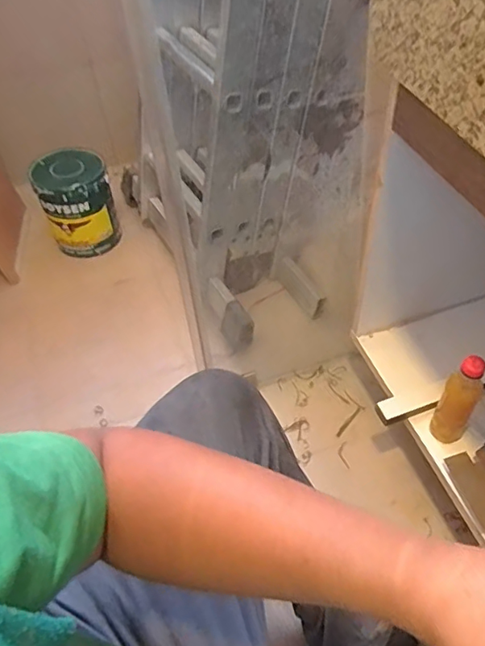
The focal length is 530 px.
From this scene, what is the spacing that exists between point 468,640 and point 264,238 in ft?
3.444

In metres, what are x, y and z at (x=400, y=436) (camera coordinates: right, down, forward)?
(0.299, 0.216, 0.986)

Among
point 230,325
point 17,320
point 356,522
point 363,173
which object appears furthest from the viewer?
point 17,320

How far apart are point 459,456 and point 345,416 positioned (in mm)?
276

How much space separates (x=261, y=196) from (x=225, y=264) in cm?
18.0

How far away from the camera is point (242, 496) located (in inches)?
12.25

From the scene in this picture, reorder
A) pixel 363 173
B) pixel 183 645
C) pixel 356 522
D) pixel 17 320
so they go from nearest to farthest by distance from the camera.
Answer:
1. pixel 356 522
2. pixel 183 645
3. pixel 363 173
4. pixel 17 320

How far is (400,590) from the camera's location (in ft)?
0.811

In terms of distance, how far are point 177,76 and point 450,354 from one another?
0.766 metres

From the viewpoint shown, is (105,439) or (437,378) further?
(437,378)

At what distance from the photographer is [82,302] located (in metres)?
1.357

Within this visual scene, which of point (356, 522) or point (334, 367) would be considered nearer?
point (356, 522)

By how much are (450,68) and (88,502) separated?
0.474m

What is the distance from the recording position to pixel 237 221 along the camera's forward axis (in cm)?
115.4

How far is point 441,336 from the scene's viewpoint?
0.941 meters

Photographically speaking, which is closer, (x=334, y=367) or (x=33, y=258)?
(x=334, y=367)

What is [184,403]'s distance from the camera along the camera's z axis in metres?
0.613

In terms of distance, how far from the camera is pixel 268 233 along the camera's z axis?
1211mm

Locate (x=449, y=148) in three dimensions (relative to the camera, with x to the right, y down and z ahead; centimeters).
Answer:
(22.6, -19.0, 56.9)

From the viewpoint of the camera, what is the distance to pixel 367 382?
3.517 ft

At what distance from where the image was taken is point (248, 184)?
42.92 inches

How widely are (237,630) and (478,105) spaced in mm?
514

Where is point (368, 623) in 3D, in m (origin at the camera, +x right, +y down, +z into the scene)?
(0.163, 0.388, 0.671)
